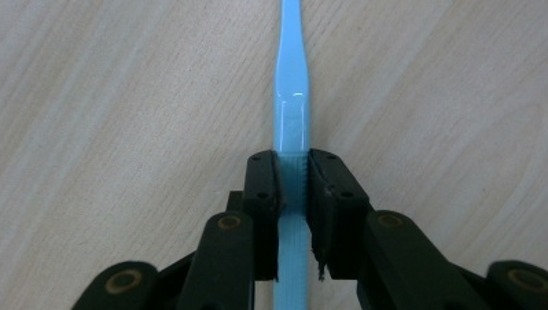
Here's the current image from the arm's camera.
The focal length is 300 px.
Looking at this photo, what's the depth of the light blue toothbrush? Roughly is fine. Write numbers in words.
four inches
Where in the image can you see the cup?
can't see any cup
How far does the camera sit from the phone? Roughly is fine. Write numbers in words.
not in the image
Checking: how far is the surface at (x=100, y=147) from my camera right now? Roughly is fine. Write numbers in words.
four inches
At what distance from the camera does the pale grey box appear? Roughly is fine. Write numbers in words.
no pale grey box in this image
